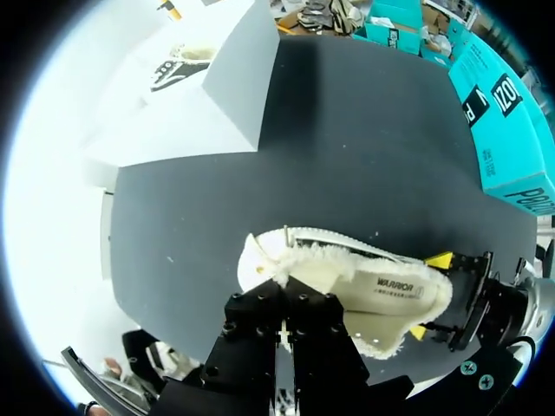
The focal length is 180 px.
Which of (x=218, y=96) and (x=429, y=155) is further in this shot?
(x=429, y=155)

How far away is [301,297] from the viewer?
0.083 m

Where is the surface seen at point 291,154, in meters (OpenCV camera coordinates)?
(0.012, -0.078, 0.235)

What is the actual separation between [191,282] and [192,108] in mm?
244

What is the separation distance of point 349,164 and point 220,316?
28.7 cm

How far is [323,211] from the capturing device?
22.2cm

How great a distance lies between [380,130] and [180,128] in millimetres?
257

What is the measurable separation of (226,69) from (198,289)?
0.955 ft

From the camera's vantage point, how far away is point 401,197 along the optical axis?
203mm

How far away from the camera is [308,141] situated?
232 mm

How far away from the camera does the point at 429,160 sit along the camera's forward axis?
195 mm

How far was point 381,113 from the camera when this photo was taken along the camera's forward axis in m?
0.214

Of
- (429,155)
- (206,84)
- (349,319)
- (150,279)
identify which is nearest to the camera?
(206,84)

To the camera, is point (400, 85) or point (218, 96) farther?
point (400, 85)

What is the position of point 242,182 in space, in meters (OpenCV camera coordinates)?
(-0.055, -0.042, 0.245)

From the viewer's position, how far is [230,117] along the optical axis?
15.4cm

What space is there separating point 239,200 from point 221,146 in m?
0.079

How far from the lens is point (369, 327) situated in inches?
6.13

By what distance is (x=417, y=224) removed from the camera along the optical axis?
0.642ft

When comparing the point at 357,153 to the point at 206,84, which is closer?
the point at 206,84

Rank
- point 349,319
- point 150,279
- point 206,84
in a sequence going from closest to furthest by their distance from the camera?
point 206,84
point 349,319
point 150,279

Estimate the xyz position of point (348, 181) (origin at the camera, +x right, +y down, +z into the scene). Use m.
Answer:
(0.083, -0.040, 0.219)

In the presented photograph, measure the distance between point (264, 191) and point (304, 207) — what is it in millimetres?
57
